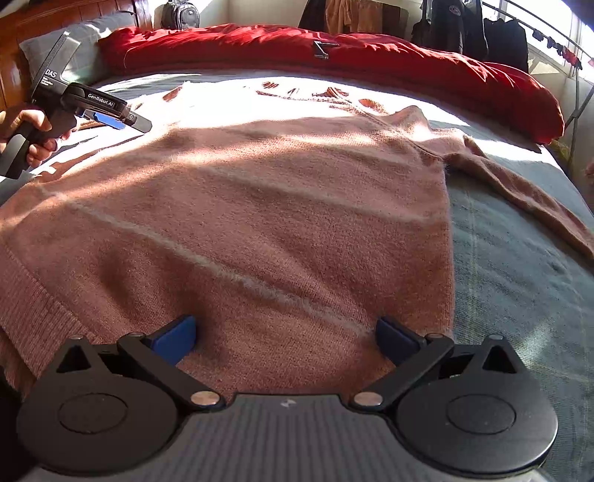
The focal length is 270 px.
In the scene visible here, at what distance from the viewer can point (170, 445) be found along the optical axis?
0.134ft

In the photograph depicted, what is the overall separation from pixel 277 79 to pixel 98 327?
640 millimetres

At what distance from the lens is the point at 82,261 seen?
0.528ft

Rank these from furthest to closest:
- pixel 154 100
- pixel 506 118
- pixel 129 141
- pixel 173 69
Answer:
pixel 173 69, pixel 506 118, pixel 154 100, pixel 129 141

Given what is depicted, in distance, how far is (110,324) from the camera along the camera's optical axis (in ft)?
0.439

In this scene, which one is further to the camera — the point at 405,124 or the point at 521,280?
the point at 405,124

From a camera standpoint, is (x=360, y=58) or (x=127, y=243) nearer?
(x=127, y=243)

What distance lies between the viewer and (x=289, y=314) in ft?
0.477

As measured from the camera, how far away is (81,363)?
6.9cm

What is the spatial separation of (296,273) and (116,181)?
0.667 ft

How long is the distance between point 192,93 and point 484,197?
0.505m

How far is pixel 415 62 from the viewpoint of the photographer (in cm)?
53.9

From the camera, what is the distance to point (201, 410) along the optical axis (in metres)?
0.055

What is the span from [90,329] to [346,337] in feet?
0.484

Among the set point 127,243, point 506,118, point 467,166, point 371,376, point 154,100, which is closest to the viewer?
point 371,376

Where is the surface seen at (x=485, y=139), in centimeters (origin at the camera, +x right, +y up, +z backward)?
(39.3, 23.0, -41.2)

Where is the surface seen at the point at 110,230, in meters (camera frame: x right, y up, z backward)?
(-0.135, 0.019, -0.181)

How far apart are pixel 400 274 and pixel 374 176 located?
4.44 inches

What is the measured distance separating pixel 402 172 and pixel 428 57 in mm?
585

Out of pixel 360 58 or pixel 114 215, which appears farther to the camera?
pixel 360 58

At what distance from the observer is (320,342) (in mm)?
135

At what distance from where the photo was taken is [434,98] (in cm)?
56.6

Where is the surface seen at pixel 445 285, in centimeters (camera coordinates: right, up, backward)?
(9.8, -1.8, -15.1)
